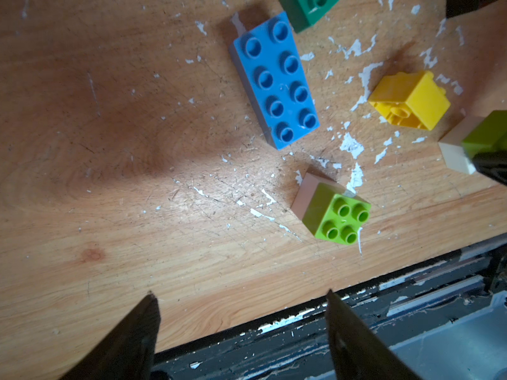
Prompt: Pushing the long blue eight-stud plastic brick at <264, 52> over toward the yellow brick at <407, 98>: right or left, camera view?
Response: right

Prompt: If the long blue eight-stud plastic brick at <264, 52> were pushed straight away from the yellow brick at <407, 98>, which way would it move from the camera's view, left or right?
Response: left

